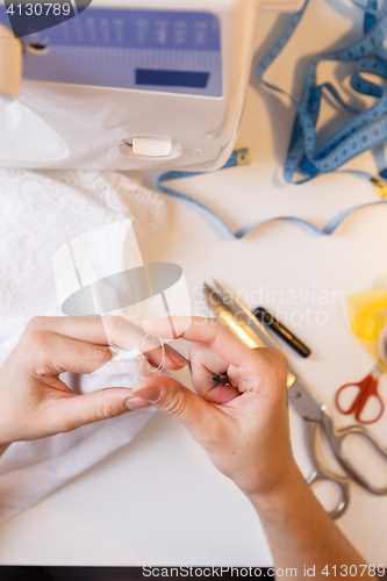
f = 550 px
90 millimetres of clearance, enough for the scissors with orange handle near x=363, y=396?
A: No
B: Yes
B: Yes
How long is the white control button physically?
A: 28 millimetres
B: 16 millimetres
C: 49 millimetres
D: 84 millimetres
A: 28 millimetres
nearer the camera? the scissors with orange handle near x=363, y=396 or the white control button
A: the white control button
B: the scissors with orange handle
A: the white control button
